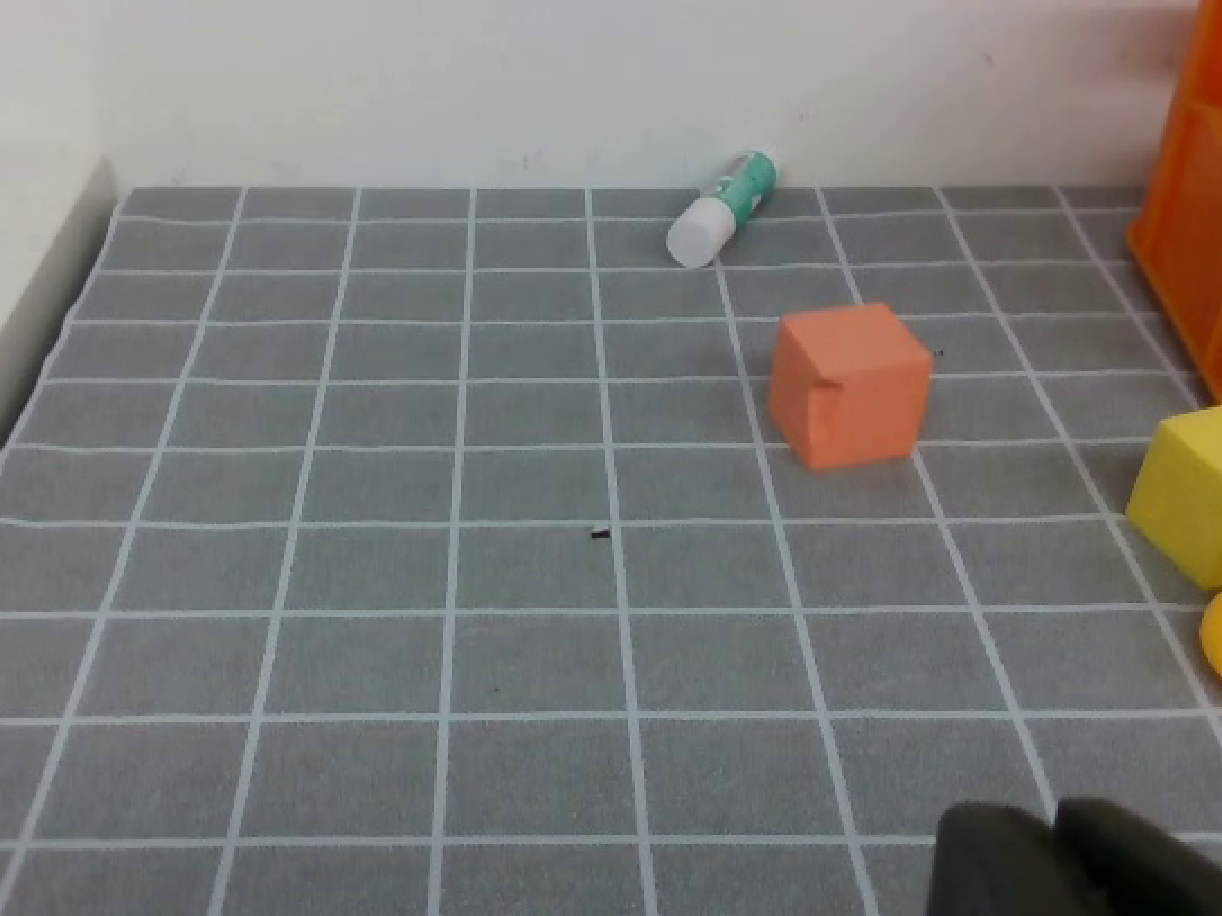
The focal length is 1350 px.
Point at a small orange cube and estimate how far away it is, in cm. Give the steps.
Position in the image: (849, 383)
Edge pixels: (770, 395), (931, 376)
Apparent size = √((931 - 770)² + (395 - 376)²) = 162 px
Actual size ≈ 5.2 cm
Depth = focal length · actual size / apparent size = 1350 · 5.2 / 162 = 43.3 cm
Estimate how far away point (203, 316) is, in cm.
51.1
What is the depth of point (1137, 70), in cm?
54.8
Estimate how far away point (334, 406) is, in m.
0.466
